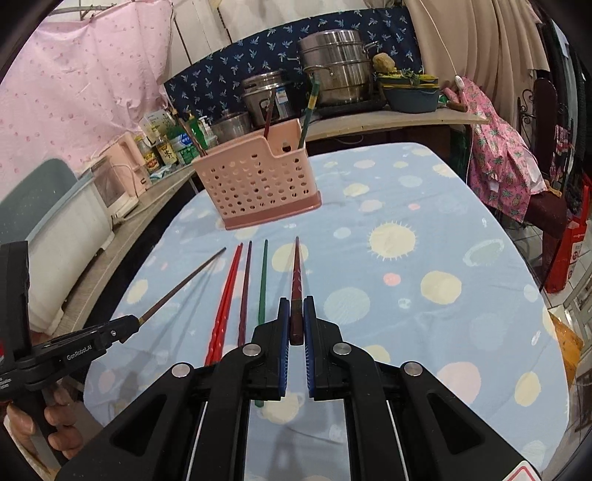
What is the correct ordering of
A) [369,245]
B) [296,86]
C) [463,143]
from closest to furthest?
[369,245]
[463,143]
[296,86]

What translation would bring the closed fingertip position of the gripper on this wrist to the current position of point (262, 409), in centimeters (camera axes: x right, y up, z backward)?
(-3.3, -11.0, -4.1)

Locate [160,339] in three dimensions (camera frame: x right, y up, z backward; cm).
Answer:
(-19.4, -12.8, -26.4)

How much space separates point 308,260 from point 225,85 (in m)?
1.228

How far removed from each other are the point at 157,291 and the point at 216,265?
5.10 inches

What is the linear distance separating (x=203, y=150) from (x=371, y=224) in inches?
12.40

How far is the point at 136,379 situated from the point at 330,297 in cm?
28.7

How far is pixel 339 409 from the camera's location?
15.4 centimetres

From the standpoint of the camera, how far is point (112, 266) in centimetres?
36.2

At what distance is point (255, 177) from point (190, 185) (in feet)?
1.706

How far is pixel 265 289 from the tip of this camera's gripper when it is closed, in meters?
0.156

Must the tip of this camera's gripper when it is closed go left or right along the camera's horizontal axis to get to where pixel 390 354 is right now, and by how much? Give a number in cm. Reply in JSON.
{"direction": "right", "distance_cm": 8.1}

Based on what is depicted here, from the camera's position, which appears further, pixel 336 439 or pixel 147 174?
pixel 147 174

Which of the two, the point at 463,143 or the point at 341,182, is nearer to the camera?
the point at 341,182

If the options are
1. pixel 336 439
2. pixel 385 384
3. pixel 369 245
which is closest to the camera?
pixel 385 384

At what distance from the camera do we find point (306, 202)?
0.378 m

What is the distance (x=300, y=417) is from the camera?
0.157 meters

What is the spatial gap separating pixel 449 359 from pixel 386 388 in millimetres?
147

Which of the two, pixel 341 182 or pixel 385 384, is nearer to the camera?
pixel 385 384

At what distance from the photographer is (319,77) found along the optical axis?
2.266ft

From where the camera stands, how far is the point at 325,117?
807 mm

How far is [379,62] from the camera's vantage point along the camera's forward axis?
0.687m

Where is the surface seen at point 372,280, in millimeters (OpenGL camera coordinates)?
(82, -35, -243)

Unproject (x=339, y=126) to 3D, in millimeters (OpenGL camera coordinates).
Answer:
(134, 394, -659)

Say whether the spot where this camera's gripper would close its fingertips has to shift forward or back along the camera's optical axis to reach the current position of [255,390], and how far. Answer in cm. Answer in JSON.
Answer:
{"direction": "back", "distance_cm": 6.6}

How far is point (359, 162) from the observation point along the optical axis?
475mm

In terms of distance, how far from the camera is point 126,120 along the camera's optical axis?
2.480ft
